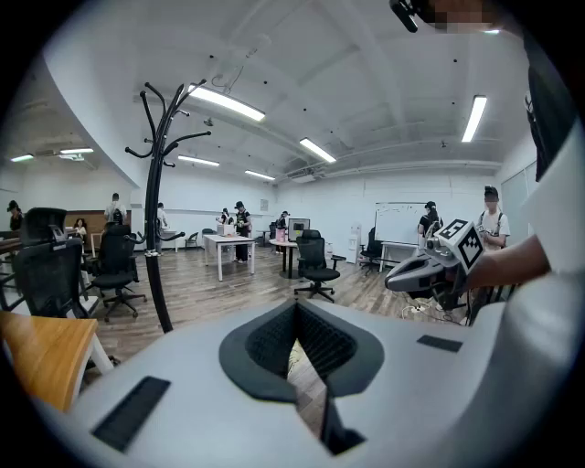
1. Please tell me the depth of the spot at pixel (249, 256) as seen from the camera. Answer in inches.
163.2 inches or so.
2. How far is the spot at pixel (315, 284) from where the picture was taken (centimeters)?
The depth is 201.0 centimeters.
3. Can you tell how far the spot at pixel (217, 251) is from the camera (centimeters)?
About 231.8 centimeters from the camera.
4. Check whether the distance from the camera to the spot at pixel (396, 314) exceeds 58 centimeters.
yep
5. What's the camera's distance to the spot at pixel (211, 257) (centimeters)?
Maybe 375.8 centimeters.
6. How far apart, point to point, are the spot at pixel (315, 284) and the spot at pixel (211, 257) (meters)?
Roughly 3.295 meters.
